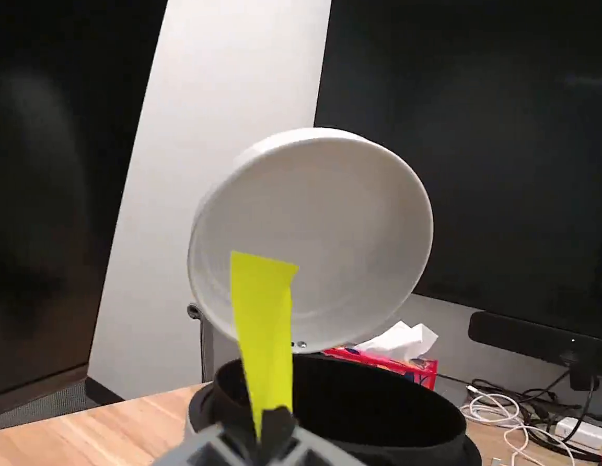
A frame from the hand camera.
(1) How far off is the surface at (118, 255) from whoever took this picture?
Solution: Its depth is about 2.35 meters.
(2) 1 meter: is the surface at (331, 110) farther than that from the camera?
Solution: Yes.
(3) Estimate the distance that separates the surface at (44, 141) and the surface at (466, 36).
Solution: I get 1.24 meters.
(4) Please determine whether the surface at (391, 345) is closer to the camera than the surface at (485, 245).
Solution: Yes.
